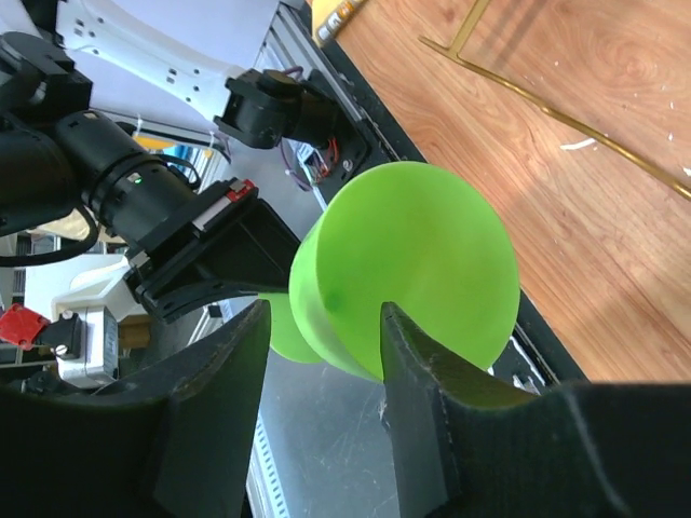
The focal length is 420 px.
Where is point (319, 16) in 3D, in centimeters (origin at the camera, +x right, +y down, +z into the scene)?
(-3.3, -34.1, 59.3)

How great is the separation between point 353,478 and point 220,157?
688 mm

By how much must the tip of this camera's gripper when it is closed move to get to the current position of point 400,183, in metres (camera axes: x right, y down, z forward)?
(0.029, -0.048, 0.014)

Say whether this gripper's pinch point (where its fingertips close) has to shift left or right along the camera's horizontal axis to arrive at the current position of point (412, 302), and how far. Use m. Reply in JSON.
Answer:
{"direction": "right", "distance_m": 0.034}

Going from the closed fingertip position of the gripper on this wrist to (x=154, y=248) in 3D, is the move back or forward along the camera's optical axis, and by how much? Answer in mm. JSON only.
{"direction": "forward", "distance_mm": 93}

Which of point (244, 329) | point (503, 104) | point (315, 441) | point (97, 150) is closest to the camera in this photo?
point (244, 329)

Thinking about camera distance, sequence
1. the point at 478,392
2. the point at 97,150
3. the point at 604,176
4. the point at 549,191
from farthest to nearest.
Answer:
the point at 549,191
the point at 604,176
the point at 97,150
the point at 478,392

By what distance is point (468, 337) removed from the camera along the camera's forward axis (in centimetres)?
16.1

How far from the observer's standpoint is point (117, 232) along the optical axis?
10.83 inches

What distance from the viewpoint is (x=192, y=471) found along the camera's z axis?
68 millimetres

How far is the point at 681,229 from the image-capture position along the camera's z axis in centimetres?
26.7

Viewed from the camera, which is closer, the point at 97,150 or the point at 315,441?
the point at 97,150

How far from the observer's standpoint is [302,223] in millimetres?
629

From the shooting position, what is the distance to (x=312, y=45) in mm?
644

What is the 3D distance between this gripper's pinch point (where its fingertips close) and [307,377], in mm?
473

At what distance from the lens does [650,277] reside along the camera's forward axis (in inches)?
10.98

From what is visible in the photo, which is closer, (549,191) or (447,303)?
(447,303)

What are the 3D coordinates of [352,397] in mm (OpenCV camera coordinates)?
(12, 172, 511)

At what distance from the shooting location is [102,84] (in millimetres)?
716

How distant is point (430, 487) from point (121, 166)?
27.0 cm

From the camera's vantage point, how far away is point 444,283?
169mm

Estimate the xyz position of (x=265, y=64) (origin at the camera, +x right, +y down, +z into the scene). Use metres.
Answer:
(-0.142, -0.353, 0.767)

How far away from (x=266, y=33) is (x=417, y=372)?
0.82m

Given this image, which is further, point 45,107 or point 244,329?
point 45,107

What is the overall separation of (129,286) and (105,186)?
68mm

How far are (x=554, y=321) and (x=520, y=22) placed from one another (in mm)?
260

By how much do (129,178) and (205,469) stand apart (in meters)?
0.24
